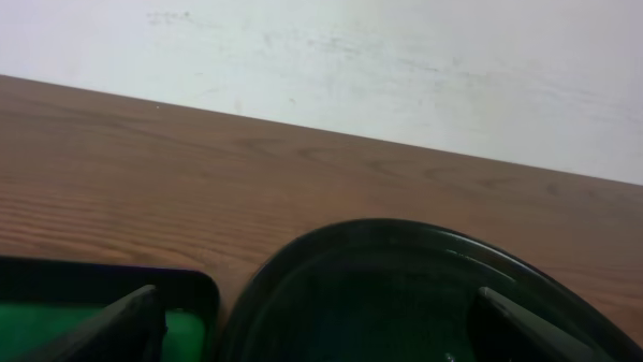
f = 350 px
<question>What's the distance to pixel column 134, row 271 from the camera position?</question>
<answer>251 millimeters.</answer>
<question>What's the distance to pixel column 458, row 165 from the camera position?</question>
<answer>602 millimeters.</answer>
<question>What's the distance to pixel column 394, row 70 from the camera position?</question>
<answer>575 millimeters.</answer>
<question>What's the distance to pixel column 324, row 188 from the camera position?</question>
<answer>453 millimeters.</answer>
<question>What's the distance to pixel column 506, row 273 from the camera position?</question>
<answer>368 millimeters.</answer>
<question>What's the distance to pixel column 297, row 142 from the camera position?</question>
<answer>548 millimeters.</answer>
